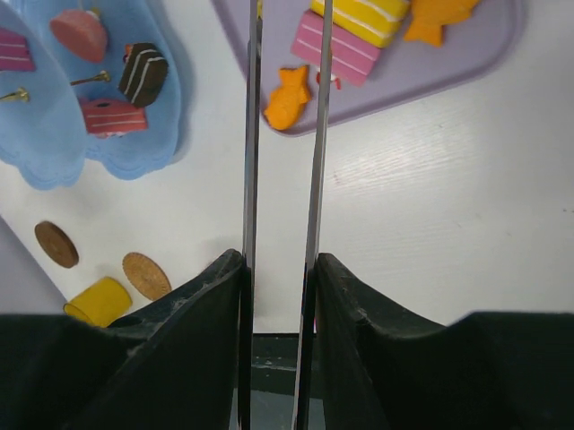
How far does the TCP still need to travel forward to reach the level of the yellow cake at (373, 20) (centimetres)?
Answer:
18.3
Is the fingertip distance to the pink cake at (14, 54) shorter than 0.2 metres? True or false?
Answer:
False
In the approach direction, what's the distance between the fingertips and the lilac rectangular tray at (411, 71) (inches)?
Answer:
7.3
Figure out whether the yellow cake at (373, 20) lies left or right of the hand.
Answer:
right
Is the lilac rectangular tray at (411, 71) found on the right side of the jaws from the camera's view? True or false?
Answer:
True
